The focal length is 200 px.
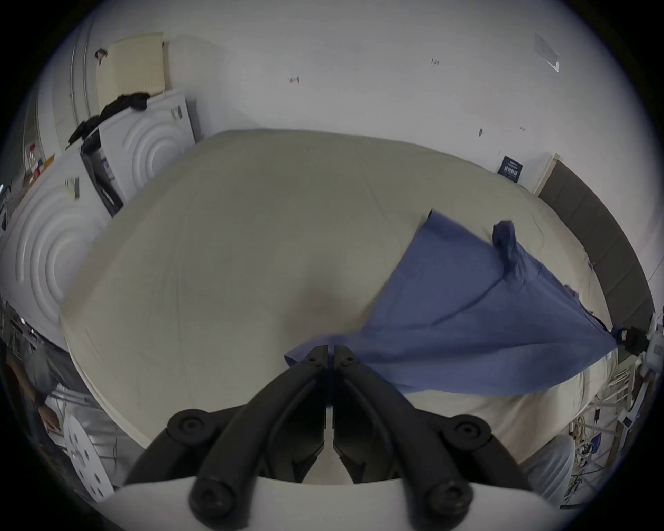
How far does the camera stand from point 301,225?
0.340 m

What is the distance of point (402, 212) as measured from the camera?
0.383 m

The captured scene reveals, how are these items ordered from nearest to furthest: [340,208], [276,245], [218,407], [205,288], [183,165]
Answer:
[218,407] → [205,288] → [276,245] → [340,208] → [183,165]

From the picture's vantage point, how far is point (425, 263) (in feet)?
0.971

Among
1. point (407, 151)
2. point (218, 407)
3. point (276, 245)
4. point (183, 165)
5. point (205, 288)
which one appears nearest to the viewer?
point (218, 407)

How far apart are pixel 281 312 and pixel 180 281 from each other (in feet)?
0.598

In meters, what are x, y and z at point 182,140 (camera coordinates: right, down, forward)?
(-0.788, -0.663, 0.687)

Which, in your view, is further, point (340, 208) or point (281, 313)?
point (340, 208)

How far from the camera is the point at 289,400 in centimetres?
6.1

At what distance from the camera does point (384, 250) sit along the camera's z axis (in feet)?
1.034

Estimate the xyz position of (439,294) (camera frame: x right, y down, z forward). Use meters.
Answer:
(0.158, 0.041, 0.260)

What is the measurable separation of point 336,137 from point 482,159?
2.717 feet

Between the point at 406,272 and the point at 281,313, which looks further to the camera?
the point at 406,272

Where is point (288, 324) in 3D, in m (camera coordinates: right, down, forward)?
(-0.054, 0.072, 0.232)

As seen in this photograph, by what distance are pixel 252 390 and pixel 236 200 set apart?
367 millimetres

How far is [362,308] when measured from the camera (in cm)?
25.2

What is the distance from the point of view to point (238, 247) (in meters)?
0.301

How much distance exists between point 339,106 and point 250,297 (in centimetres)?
95.4

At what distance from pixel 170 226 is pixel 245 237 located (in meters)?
0.206

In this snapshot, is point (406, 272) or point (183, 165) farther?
point (183, 165)

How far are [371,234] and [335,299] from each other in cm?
14.2

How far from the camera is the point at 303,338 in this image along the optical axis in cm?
22.2

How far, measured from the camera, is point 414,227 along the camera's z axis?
1.177 feet
